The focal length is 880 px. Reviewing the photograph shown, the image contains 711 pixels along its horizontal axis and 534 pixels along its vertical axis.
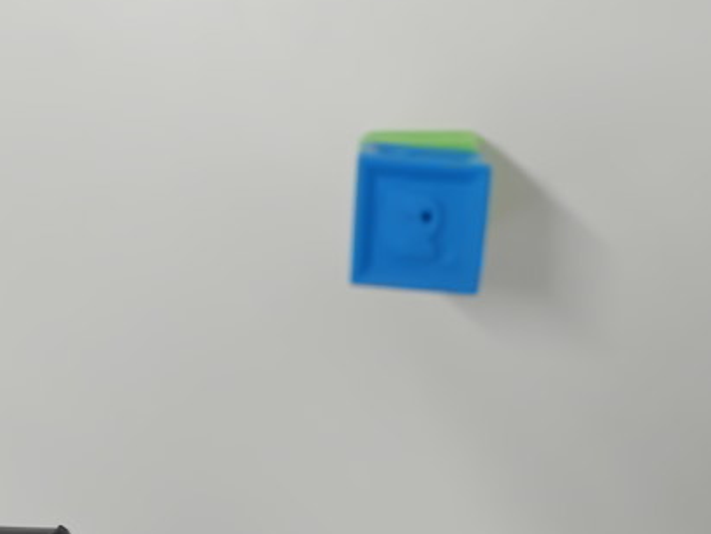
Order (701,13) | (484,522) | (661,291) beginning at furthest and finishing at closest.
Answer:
(484,522) > (661,291) > (701,13)

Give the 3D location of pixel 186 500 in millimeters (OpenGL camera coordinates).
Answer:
(-94, -131, -502)

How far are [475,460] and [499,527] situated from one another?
45mm

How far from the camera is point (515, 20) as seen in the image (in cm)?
43.1

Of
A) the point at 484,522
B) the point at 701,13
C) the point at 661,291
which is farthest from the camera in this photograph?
the point at 484,522

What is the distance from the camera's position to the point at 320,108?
448mm

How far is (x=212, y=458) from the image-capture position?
49.5 centimetres

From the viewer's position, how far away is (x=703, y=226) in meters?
0.446

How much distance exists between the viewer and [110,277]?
47.6 cm

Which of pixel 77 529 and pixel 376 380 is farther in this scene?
pixel 77 529

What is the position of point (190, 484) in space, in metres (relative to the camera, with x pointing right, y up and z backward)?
(-0.092, -0.122, -0.500)

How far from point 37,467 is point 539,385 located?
0.281 meters

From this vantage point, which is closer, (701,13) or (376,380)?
(701,13)

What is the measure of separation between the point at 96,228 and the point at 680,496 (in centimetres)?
35.0

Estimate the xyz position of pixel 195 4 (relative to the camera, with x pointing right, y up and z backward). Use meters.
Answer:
(-0.075, 0.125, -0.443)

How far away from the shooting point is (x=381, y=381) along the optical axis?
478 millimetres

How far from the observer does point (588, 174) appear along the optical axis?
44.4 cm

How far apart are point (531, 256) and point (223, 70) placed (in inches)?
7.08

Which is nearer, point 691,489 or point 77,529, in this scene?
point 691,489

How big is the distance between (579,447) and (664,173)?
157 mm

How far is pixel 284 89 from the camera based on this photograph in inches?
17.62

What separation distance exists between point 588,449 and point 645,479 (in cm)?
3.8

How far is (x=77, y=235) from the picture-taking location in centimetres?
47.2
